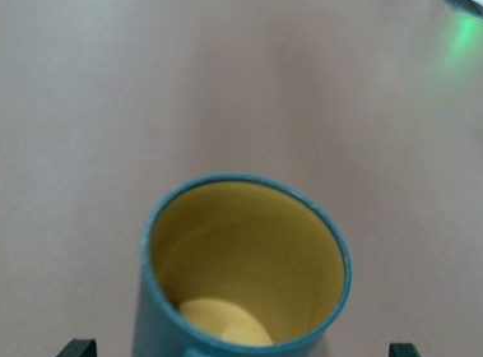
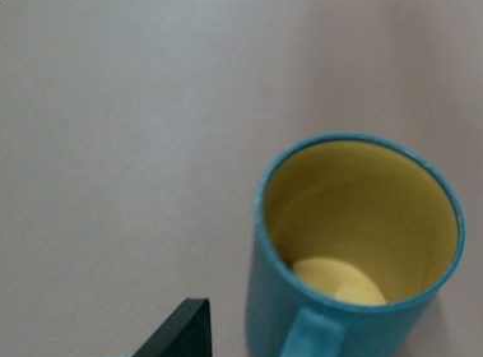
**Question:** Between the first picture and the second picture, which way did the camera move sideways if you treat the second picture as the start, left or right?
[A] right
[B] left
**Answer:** [A]

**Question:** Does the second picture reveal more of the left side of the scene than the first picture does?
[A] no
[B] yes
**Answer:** [B]

